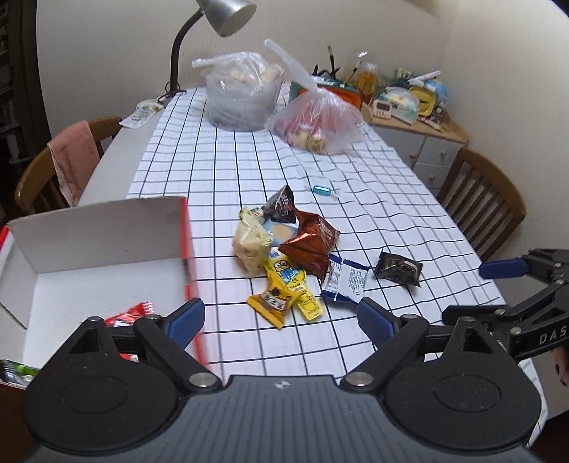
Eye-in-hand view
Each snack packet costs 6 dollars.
Please tell me the depth of the spot at [233, 219] as seen from the camera. Roughly is fine. Write numbers in words.
=> Forty-three centimetres.
How much depth separates the spot at [106, 272] from the spot at [442, 191]? Roughly is fine. Write numbers in words.
=> Eighty centimetres.
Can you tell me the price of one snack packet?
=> 6 dollars
distance from camera to the spot at [162, 223]? Roughly is fine. Write numbers in words.
=> Thirty-one centimetres.
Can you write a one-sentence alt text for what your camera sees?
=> A black gripper reaches over a table with a checked cloth, where small colourful packets lie beside a white and red container.
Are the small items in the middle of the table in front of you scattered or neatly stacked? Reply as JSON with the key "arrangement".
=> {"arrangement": "scattered"}
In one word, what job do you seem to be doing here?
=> Packing
Estimate how far from the lens the table at [249, 150] is. Roughly is fine. Write numbers in words.
=> Sixty centimetres.
